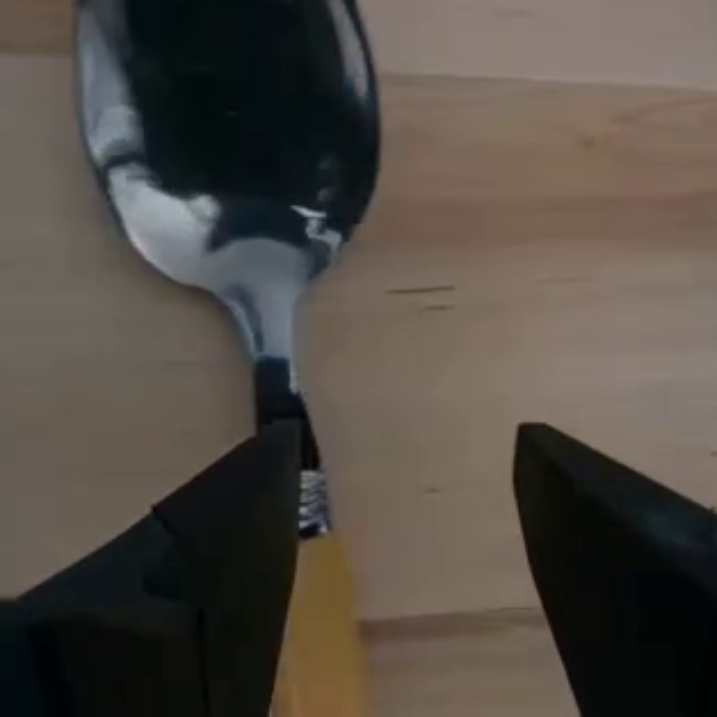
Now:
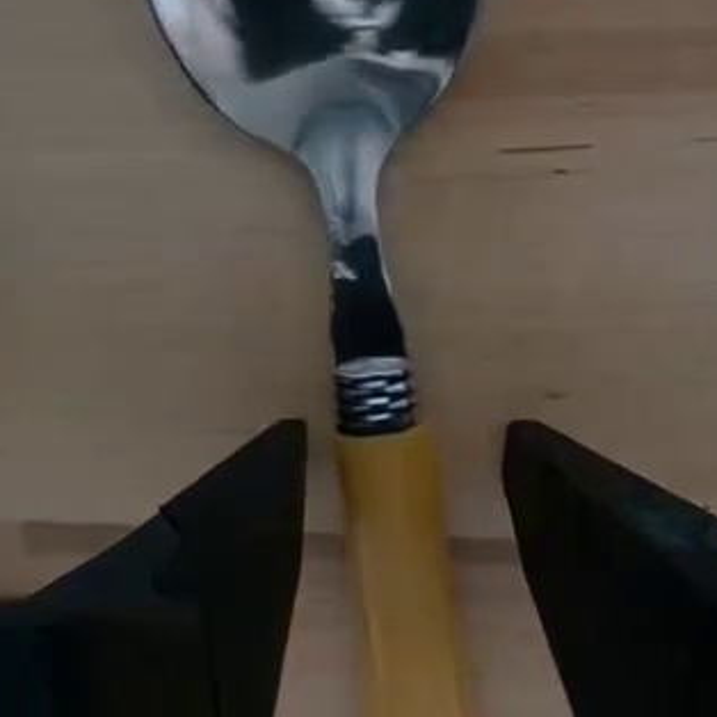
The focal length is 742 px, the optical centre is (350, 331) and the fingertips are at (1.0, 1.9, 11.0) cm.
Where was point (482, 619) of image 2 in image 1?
[388, 691]
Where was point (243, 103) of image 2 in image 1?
[169, 261]
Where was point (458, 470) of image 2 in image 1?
[360, 563]
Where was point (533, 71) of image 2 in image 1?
[409, 231]
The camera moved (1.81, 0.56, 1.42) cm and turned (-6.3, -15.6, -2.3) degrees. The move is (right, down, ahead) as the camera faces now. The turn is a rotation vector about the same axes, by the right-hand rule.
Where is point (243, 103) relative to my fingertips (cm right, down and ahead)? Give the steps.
In image 1: (169, 261)
Lens distortion: small
Without the rotation = (169, 261) rotated by (6.3, 15.6, 2.3) degrees = (378, 177)
Disparity in x = 378 - 243 = 135 px
Pixels from centre = 378 - 350 = 28 px
Depth = (focal length * move right - pixels from centre * move ahead) / disparity = (742 * 1.81 - 28 * 1.42) / 135 = (1343.02 - 39.76) / 135 = 1303.26 / 135 = 9.7 cm
Right of the camera = (x - centre x) * depth / focal length = (243 - 350) * 9.7 / 742 = -1.4 cm
Down from the camera = (y - centre y) * depth / focal length = (103 - 331) * 9.7 / 742 = -3.0 cm
Offset = (right, down, depth) - fingertips = (-1.4, -3.0, 9.7) - (1.0, 1.9, 11.0) = (-2.4, -4.9, -1.3) cm
If I closed now, would that point be between the fingertips? no
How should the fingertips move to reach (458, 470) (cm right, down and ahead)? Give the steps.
In image 1: (360, 563)
Lens distortion: small
Without the rotation = (360, 563) rotated by (6.3, 15.6, 2.3) degrees = (557, 487)
Disparity in x = 557 - 458 = 99 px
Pixels from centre = 557 - 350 = 207 px
Depth = (focal length * move right - pixels from centre * move ahead) / disparity = (742 * 1.81 - 207 * 1.42) / 99 = (1343.02 - 293.94) / 99 = 1049.08 / 99 = 10.6 cm
Right of the camera = (x - centre x) * depth / focal length = (458 - 350) * 10.6 / 742 = 1.5 cm
Down from the camera = (y - centre y) * depth / focal length = (470 - 331) * 10.6 / 742 = 2.0 cm
Offset = (right, down, depth) - fingertips = (1.5, 2.0, 10.6) - (1.0, 1.9, 11.0) = (0.5, 0.1, -0.4) cm
If I closed now, would that point be between the fingertips? yes
